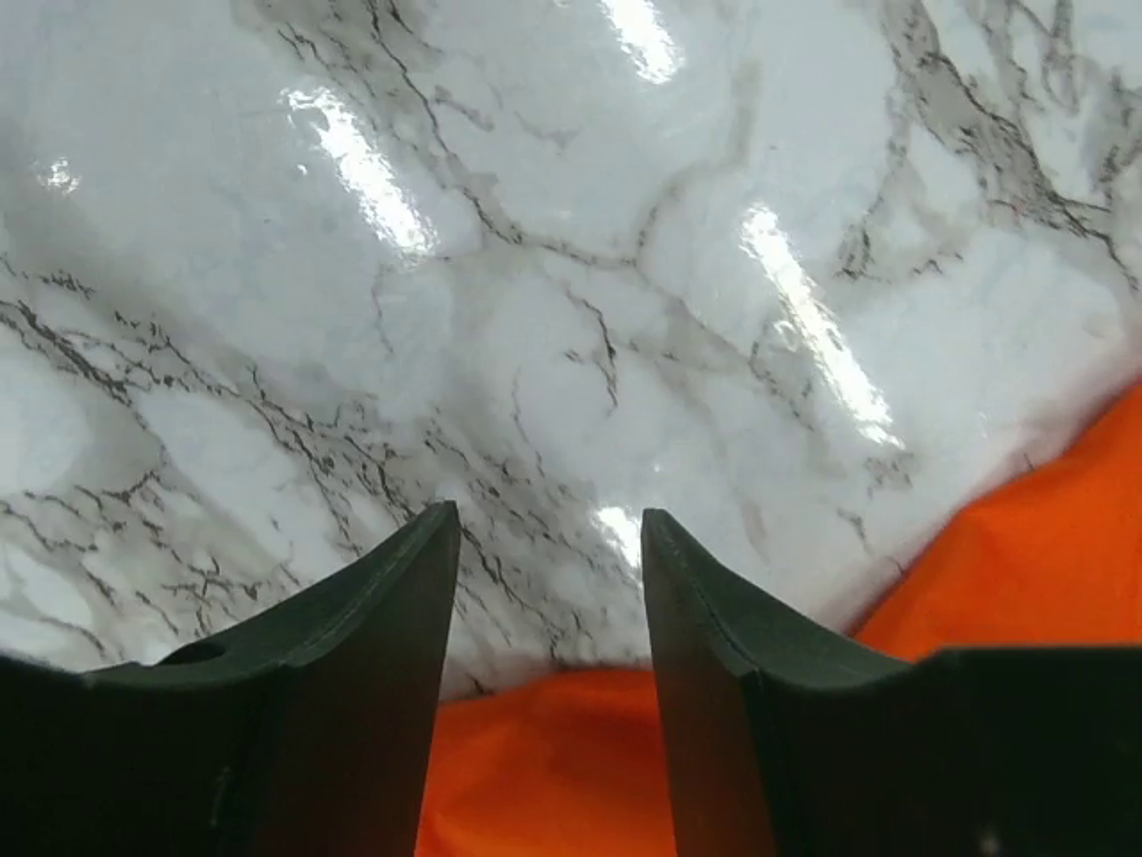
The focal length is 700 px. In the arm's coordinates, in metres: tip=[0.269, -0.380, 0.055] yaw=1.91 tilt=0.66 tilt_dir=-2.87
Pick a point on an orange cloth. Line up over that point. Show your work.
Orange cloth: at (548, 768)
Spot straight below the gripper: (545, 472)
Offset right in the image ≈ -0.001 m
Offset up in the image ≈ -0.071 m
Image right, in the arm's axes = (cos(yaw), sin(yaw)) = (cos(1.91), sin(1.91)) = (-0.333, 0.943)
Image up, in the arm's axes = (-sin(yaw), cos(yaw)) = (-0.943, -0.333)
Move = offset right · image right + offset up · image up = -0.001 · (-0.333, 0.943) + (-0.071) · (-0.943, -0.333) = (0.067, 0.023) m
New position = tip + move = (0.269, -0.380) + (0.067, 0.023) = (0.336, -0.357) m
Length of the move = √(0.067² + 0.023²) = 0.071 m
Lined up before moving (within 0.02 m)? 0.071 ≥ 0.02, so no
